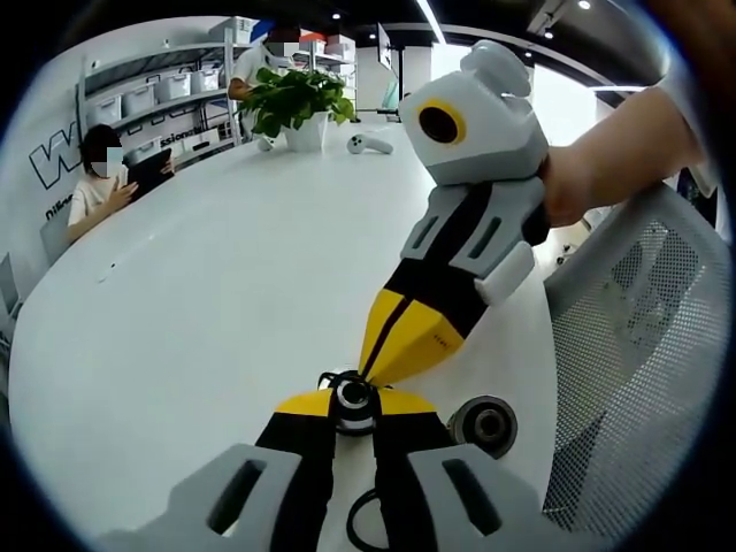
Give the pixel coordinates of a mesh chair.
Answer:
[634,369]

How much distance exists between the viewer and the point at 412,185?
41.0 cm

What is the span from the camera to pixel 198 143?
163.9cm

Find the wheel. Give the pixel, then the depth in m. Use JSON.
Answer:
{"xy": [352, 396], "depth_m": 0.123}

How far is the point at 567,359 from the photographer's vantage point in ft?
0.519

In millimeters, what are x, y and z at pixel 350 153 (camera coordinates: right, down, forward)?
(-41, -352, 616)

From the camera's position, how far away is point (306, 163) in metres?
0.539

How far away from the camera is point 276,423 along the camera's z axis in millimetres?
73

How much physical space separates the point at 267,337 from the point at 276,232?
0.158 m

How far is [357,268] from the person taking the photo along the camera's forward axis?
232 mm

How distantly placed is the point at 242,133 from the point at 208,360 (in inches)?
96.92

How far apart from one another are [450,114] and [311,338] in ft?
0.550

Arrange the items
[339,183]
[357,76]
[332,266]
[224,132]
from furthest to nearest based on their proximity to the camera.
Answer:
[357,76] > [224,132] > [339,183] > [332,266]

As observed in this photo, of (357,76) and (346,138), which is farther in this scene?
(357,76)

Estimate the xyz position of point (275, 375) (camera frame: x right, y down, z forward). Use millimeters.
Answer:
(-60, 65, 147)

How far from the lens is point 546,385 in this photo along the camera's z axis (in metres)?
0.133

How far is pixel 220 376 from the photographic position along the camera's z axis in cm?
14.2

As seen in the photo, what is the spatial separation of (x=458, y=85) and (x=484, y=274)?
0.295 feet

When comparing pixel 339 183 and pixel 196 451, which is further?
pixel 339 183
